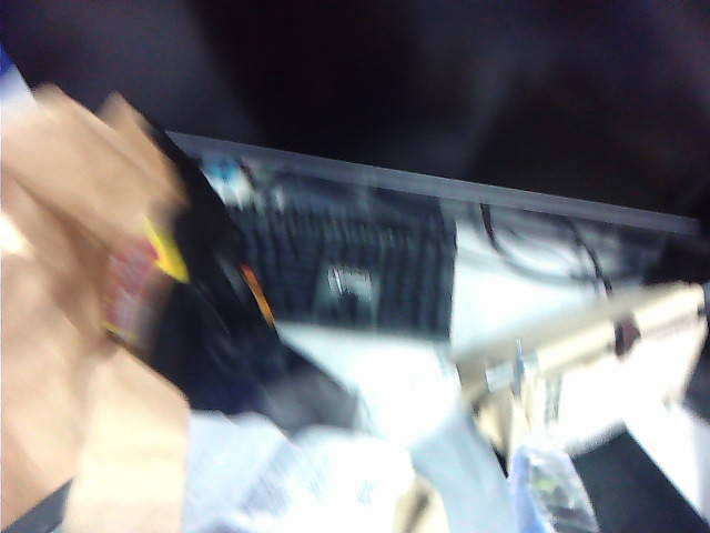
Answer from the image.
For this image, determine the depth of pixel (326, 121). In centimeters, please. -> 42.9
Compare the depth of pixel (624, 388) and pixel (577, 38). Which is farther? -> pixel (624, 388)
Depth comparison between pixel (423, 199) and pixel (134, 57): which is farther? -> pixel (423, 199)
Can you tell how far pixel (482, 347) is from the camera in centimeters? -> 53.1
So how far is pixel (482, 347) from pixel (577, 38) in centimeters? -> 30.8
From this vantage point, how far off is pixel (557, 379) in centimeters? -> 40.8
